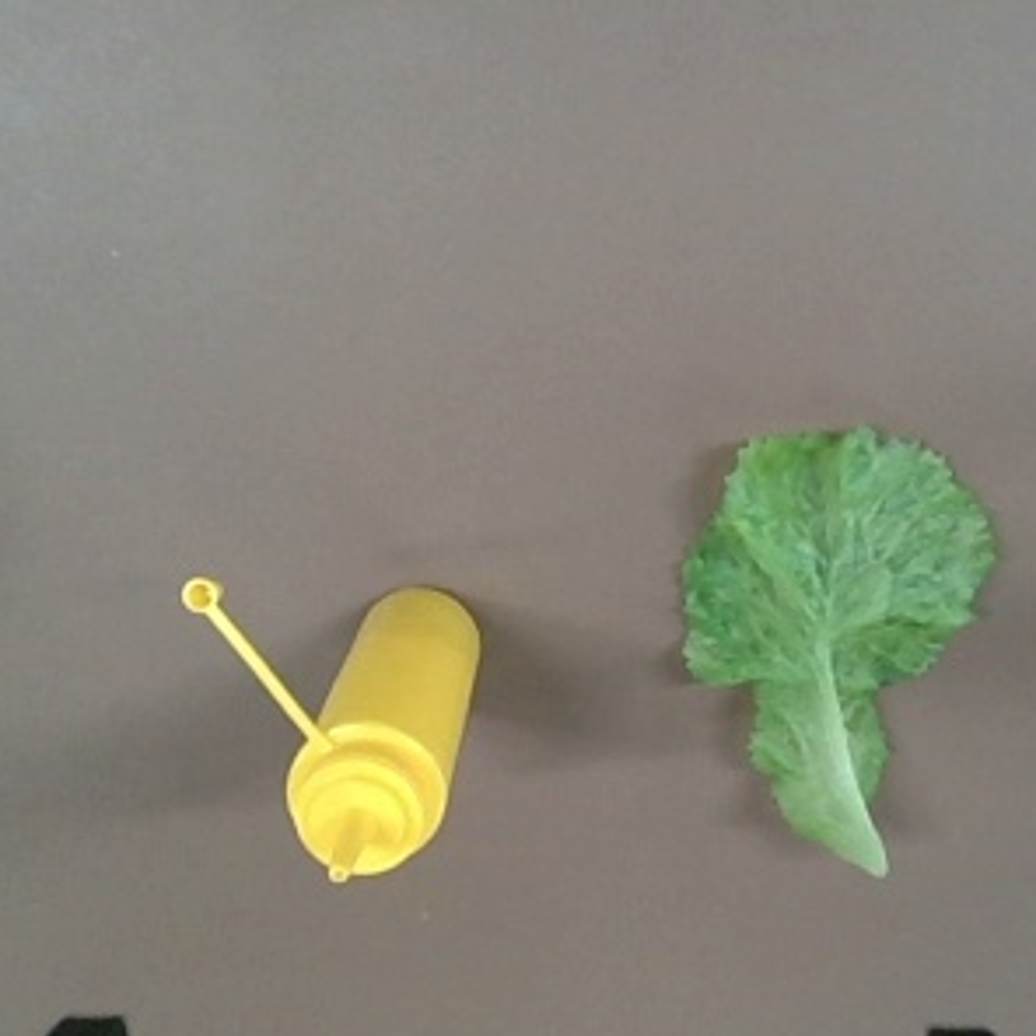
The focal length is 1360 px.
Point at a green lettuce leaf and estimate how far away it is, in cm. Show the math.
Position in the image: (841, 561)
Opposite edges: (766, 774), (882, 440)
Size in the image = sqrt((882 - 766)^2 + (774 - 440)^2) = 354 px
Physical size ≈ 13.7 cm
Distance from the camera = focal length * physical size / size in the image = 1360 * 13.7 / 354 = 52.6 cm
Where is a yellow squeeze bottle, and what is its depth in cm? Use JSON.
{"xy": [365, 789], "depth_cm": 39.0}
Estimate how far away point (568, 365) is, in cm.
50.8
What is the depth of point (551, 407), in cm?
51.3
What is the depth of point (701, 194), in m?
0.49
